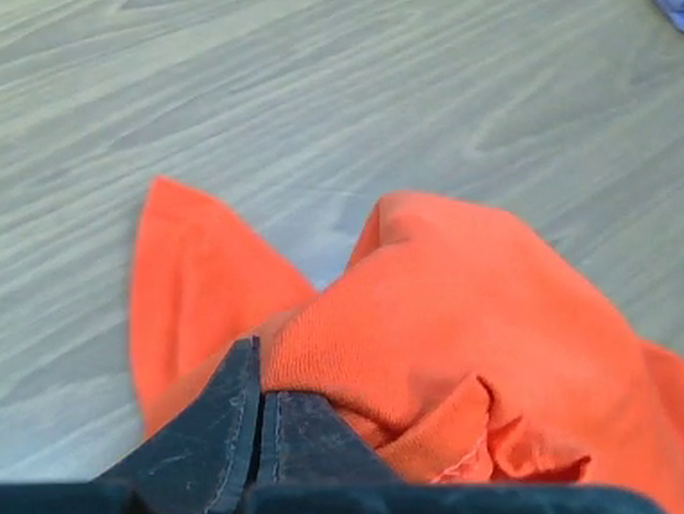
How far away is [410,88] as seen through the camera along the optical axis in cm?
43.0

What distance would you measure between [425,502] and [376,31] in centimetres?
43.0

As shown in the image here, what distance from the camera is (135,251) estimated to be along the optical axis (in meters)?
0.350

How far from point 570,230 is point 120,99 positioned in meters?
0.272

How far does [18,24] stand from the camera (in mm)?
370

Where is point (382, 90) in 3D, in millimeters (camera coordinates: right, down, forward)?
(24, -99, 424)

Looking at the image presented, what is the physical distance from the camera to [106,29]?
384mm

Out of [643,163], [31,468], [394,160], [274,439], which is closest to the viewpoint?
[274,439]

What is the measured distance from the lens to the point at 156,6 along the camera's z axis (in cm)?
39.8

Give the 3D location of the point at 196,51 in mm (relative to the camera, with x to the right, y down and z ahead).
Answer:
(-83, -117, 396)

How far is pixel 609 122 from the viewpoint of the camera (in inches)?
18.37

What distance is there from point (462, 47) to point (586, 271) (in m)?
0.159

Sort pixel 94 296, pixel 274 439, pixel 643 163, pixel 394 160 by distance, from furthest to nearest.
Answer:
pixel 643 163, pixel 394 160, pixel 94 296, pixel 274 439

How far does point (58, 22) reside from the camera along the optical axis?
377 millimetres

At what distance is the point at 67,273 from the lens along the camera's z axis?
0.337 metres

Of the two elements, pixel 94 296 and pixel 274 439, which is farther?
pixel 94 296

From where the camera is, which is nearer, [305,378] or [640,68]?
[305,378]

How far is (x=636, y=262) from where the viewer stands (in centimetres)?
43.7

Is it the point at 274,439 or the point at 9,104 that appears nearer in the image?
the point at 274,439

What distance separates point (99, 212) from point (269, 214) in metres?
0.088

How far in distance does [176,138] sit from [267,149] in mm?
50

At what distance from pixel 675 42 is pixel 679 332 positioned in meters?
0.213

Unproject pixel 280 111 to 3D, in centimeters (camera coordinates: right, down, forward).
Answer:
(-3.5, -8.2, 39.9)
